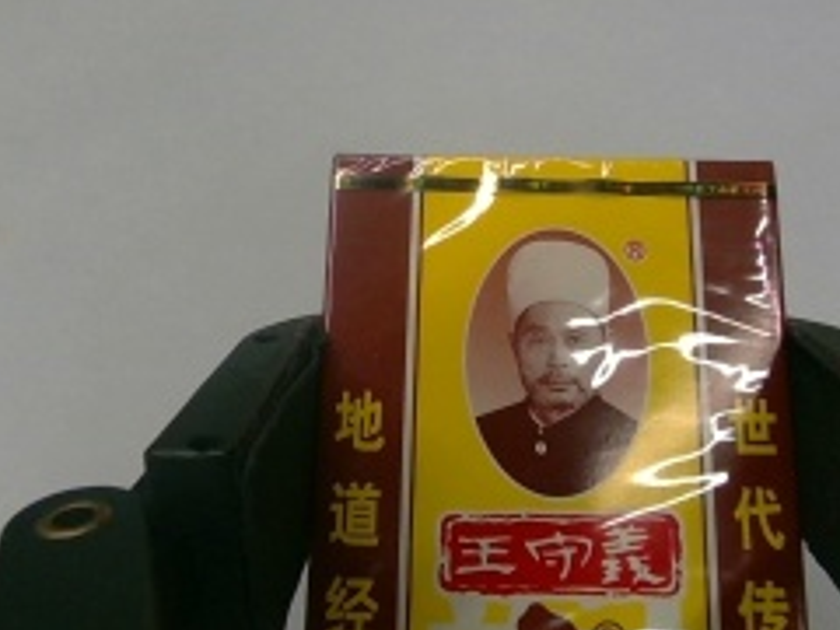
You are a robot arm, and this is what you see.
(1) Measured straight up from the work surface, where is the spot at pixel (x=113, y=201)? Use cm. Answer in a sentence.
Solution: It's 0.0 cm up.
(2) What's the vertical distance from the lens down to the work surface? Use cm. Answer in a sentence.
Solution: It's 14.1 cm up.
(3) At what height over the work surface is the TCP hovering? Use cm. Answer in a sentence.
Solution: I'd estimate 3.7 cm.
